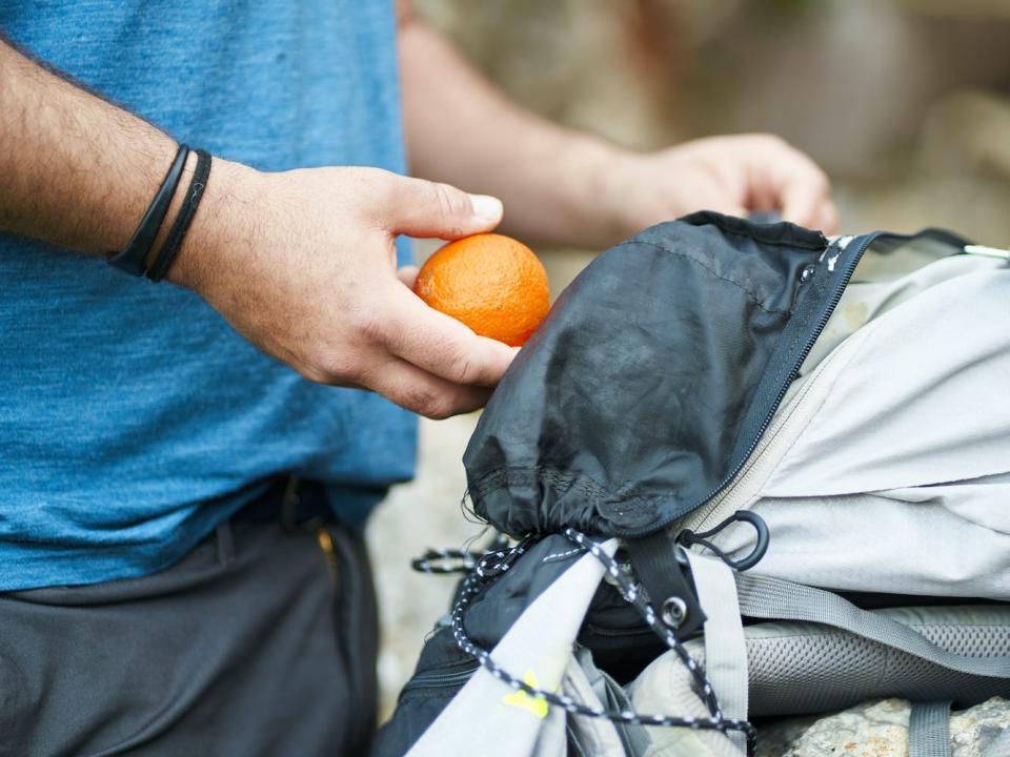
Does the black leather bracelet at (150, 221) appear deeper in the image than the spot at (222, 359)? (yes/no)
no
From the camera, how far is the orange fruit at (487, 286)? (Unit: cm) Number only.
71.4
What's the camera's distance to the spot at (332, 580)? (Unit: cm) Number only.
90.1
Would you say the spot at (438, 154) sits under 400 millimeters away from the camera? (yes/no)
no
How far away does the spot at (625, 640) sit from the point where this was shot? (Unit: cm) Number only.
65.7
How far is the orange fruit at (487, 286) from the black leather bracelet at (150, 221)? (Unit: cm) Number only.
15.5
